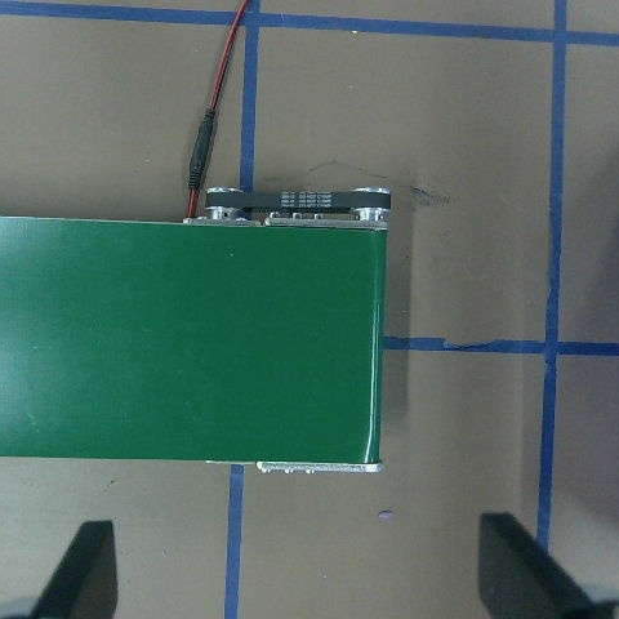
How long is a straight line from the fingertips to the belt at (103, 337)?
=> 24.4 centimetres
